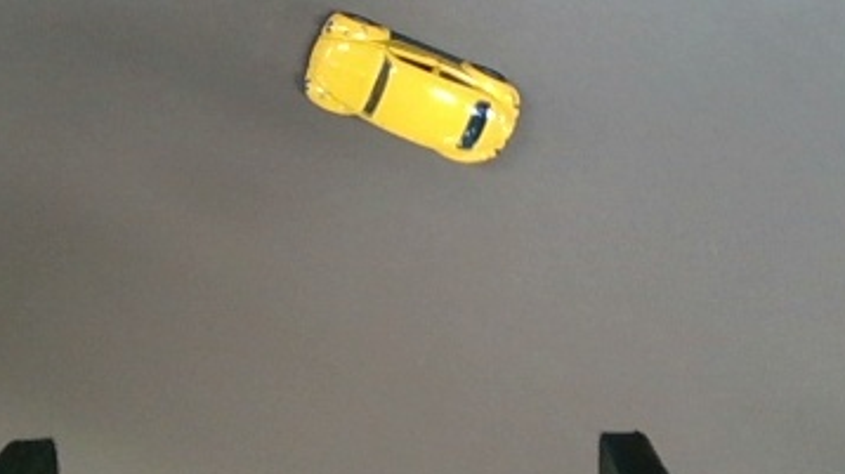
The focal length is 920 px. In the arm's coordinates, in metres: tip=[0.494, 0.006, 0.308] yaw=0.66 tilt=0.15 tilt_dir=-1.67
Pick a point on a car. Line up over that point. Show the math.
Car: pixel (411, 88)
Going straight down, the gripper lands at: (422, 115)
Error right in the picture ≈ -0.005 m
Error up in the picture ≈ 0.013 m
Picture right, in the arm's axes = (cos(yaw), sin(yaw)) = (cos(0.66), sin(0.66)) = (0.790, 0.613)
Picture up, in the arm's axes = (-sin(yaw), cos(yaw)) = (-0.613, 0.790)
Move = error right · picture right + error up · picture up = -0.005 · (0.790, 0.613) + 0.013 · (-0.613, 0.790) = (-0.012, 0.007) m
Goal = tip + move = (0.494, 0.006) + (-0.012, 0.007) = (0.482, 0.013) m
Length of the move = √((-0.012)² + 0.007²) = 0.014 m
Lined up already (within 0.02 m)? 0.014 < 0.02, so yes
